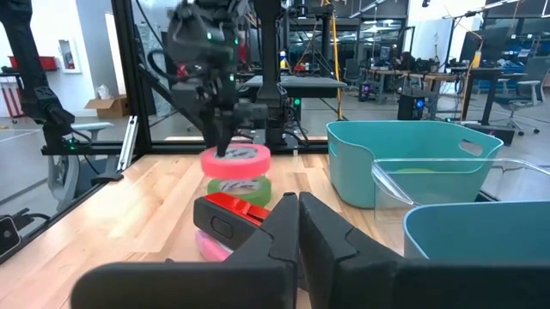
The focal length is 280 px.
How long is a straight line from the fingertips to the pink tape roll at (245, 163)?
A. 15.3 cm B. 71.0 cm C. 153.1 cm D. 32.9 cm
=> D
